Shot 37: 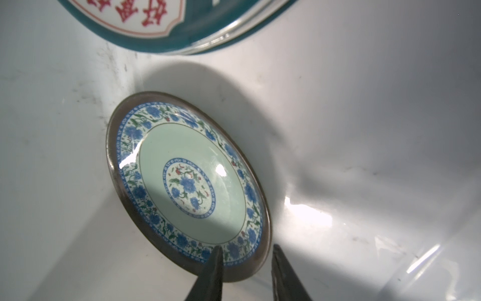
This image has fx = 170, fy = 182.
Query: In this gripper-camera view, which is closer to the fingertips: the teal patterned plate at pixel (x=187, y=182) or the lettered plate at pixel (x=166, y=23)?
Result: The teal patterned plate.
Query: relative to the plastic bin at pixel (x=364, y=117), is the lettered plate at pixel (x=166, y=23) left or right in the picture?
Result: Left.
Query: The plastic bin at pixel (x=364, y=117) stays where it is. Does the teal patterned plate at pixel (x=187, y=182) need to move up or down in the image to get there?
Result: Up.
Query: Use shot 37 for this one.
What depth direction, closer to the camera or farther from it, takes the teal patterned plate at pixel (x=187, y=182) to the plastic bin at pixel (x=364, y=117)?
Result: Closer.
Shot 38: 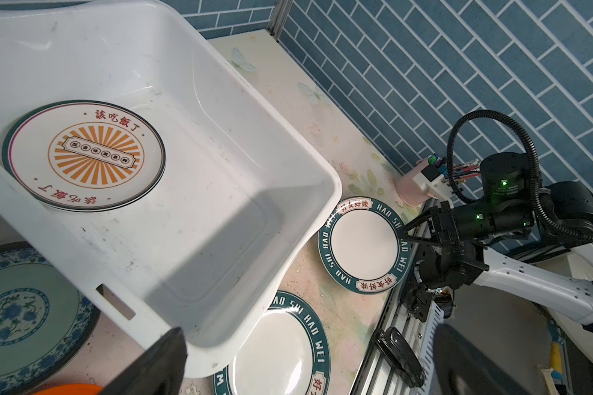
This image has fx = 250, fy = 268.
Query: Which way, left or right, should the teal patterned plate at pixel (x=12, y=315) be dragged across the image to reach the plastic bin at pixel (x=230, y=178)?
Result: Right.
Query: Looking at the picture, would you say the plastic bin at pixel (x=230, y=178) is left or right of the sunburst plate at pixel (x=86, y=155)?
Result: Right.
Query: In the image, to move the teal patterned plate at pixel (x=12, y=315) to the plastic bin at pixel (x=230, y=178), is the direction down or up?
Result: Up.
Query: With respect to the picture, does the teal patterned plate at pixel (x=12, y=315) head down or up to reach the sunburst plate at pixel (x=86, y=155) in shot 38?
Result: Up.
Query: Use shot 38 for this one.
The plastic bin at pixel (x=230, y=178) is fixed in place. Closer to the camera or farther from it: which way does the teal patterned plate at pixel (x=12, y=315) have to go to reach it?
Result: Farther.
